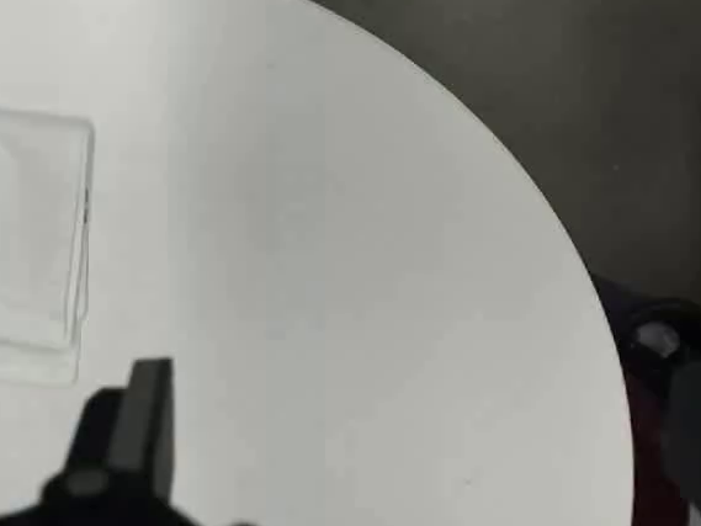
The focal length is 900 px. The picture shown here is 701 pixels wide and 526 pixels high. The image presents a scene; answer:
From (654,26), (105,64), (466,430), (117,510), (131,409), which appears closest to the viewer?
(117,510)

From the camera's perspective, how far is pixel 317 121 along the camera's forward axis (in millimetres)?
617

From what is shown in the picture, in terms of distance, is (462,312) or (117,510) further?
(462,312)

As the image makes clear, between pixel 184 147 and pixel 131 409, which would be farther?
pixel 184 147

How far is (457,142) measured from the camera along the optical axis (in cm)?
63.5

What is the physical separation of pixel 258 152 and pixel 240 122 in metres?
0.023

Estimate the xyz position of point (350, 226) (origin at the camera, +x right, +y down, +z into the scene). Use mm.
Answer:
(-1, -26, 639)

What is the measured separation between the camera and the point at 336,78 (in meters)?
0.612

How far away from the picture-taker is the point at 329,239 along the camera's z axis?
0.639 meters

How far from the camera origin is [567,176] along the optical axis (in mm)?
1556

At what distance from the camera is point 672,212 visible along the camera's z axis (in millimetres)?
1593

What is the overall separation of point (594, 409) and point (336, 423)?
0.195 meters

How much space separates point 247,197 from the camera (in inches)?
24.52

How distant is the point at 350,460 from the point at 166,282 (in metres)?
0.196

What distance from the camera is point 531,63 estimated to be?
150.9cm

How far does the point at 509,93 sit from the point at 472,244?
912 mm

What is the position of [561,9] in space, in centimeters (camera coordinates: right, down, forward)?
(32.9, -40.2, 149.6)

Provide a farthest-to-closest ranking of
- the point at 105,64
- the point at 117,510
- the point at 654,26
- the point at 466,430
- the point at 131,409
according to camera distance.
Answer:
the point at 654,26 → the point at 466,430 → the point at 105,64 → the point at 131,409 → the point at 117,510

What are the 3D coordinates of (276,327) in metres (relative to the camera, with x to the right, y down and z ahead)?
(-0.054, 0.047, 0.650)

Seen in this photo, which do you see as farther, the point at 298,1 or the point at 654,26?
the point at 654,26

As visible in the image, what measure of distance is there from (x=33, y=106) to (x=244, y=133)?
0.142m

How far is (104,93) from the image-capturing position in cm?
59.1
